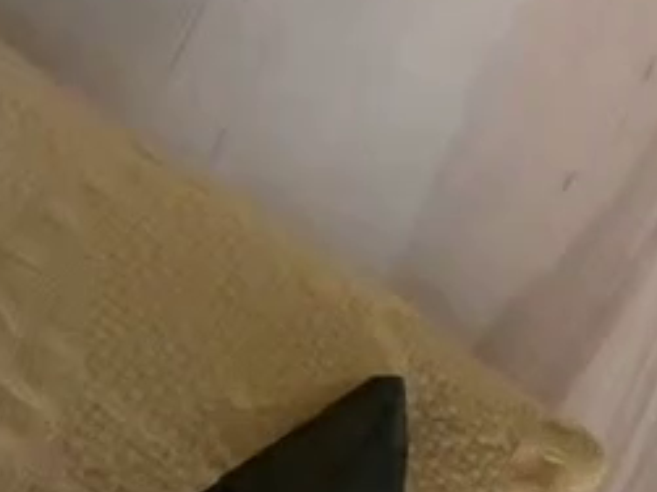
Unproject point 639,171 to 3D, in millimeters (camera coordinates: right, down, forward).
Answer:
(55, -13, 143)

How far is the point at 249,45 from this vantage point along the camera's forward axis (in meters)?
0.14

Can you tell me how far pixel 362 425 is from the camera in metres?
0.09

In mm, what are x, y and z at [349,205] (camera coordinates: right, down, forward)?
(4, -6, 135)

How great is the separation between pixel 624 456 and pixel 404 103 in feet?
0.23

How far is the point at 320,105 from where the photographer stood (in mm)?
137

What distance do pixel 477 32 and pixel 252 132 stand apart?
1.64 inches

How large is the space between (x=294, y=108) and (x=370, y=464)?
0.07m

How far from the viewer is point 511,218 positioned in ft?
0.46

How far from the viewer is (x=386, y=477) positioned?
92mm

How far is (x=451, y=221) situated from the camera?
0.453ft

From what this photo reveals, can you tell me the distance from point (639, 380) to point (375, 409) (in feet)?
0.22

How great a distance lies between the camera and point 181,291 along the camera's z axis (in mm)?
120

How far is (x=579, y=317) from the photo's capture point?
0.455 feet

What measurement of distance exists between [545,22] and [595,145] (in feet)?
0.07

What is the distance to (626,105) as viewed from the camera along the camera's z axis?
0.14 metres

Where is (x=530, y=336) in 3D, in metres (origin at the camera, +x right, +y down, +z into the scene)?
(0.034, 0.015, 0.137)
